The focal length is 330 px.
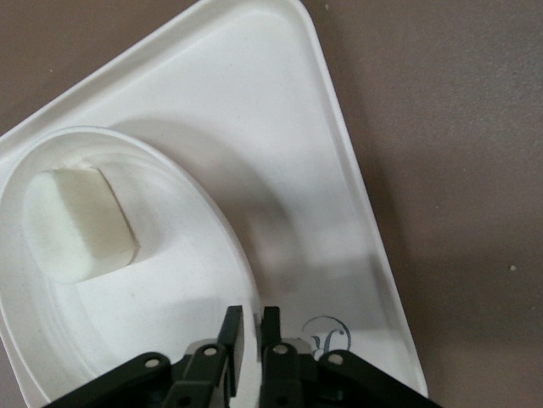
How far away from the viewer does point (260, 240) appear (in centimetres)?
16.7

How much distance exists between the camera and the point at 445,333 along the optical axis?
14.2cm

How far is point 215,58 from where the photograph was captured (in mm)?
159

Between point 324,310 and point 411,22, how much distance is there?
0.13 metres

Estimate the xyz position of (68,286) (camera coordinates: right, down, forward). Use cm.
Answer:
(-13.8, 5.4, 21.9)

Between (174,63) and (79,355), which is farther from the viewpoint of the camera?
(79,355)

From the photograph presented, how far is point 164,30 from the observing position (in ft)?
0.52

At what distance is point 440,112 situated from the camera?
0.13 m

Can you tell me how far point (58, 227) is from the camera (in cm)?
16.6

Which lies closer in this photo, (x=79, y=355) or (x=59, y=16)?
(x=59, y=16)

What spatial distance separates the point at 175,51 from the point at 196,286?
12.4 cm

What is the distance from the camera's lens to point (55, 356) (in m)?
0.21

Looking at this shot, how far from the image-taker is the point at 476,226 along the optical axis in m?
0.13

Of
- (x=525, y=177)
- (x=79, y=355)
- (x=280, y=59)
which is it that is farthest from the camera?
(x=79, y=355)

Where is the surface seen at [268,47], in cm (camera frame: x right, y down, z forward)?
(-0.2, -7.2, 14.8)

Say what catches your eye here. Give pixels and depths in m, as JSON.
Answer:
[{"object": "tray", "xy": [280, 128], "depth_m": 0.153}, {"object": "plate", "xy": [170, 289], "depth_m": 0.190}, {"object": "bun", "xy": [75, 224], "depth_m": 0.166}]

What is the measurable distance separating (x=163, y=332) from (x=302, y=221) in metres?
0.11

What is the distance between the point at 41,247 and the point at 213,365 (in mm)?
123
